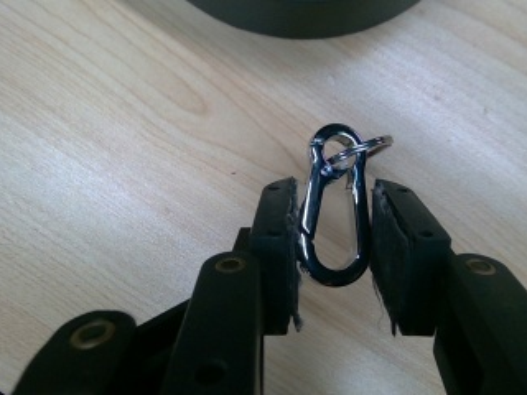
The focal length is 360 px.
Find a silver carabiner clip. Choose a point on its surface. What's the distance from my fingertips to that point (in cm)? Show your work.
Where the fingertips would meet: at (334, 218), depth ≈ 11.2 cm
Silver carabiner clip: at (328, 168), depth ≈ 10.6 cm
Ahead = object depth − fingertip depth = 10.6 − 11.2 = -0.6 cm
Right of the fingertips ≈ -0.2 cm
Down from the fingertips ≈ -1.5 cm
Total distance = √(ahead² + right² + down²) = √((-0.6)² + (-0.2)² + (-1.5)²) = 1.6 cm
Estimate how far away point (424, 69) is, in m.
0.140
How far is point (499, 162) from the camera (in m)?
0.143
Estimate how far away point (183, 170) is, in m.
0.138
